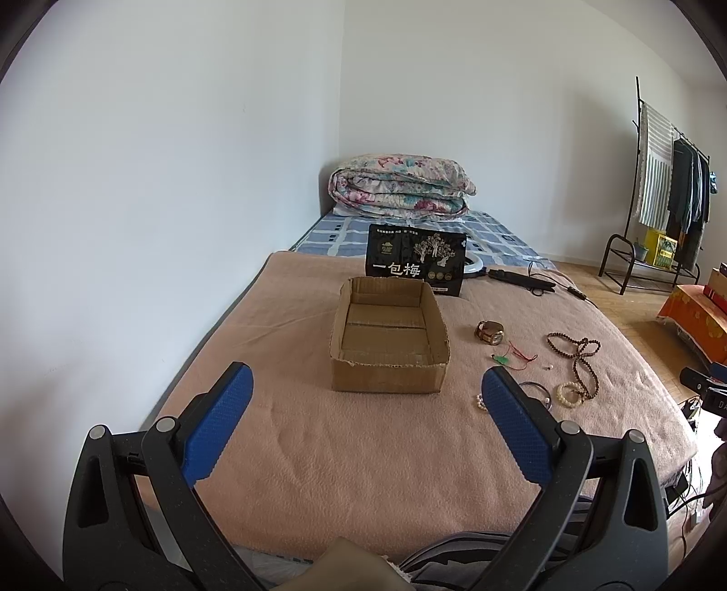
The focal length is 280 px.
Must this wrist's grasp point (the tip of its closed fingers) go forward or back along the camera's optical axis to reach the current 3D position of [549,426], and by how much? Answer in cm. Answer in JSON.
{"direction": "back", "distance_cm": 6.3}

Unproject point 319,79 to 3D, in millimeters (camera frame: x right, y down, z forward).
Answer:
(-208, -954, 1022)

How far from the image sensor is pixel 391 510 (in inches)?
9.10

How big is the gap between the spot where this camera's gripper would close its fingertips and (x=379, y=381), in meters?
0.26

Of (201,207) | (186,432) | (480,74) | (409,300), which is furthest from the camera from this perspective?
(480,74)

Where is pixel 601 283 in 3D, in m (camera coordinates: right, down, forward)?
(1.789, -0.028, 1.563)

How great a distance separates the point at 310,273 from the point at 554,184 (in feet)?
6.32

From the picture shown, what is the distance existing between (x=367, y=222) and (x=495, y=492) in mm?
1193

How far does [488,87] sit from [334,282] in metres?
1.74

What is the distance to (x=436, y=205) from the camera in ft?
4.47

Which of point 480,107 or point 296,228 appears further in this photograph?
point 480,107

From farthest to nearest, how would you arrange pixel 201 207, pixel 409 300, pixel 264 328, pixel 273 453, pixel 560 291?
1. pixel 560 291
2. pixel 409 300
3. pixel 264 328
4. pixel 201 207
5. pixel 273 453

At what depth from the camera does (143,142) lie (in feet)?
0.85

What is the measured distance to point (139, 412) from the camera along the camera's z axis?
0.934 ft

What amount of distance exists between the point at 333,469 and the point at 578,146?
2.39 m

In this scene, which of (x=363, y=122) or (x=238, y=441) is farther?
(x=363, y=122)

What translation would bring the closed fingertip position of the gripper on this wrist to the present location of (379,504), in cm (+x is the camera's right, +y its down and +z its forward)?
(1.6, 20.2, 10.8)

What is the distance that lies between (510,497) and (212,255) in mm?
630

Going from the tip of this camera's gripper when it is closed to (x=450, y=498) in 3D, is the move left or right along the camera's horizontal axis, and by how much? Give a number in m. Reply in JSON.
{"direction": "right", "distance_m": 0.097}

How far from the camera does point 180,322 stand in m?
0.41

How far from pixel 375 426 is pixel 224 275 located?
0.44 metres

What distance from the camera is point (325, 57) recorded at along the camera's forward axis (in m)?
1.04

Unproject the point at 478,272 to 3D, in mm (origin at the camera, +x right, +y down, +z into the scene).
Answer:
(326, -41, 760)

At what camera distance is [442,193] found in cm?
132.6

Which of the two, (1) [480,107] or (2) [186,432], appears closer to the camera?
(2) [186,432]

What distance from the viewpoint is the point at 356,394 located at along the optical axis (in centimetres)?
38.8

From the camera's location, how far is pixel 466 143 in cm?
160.3
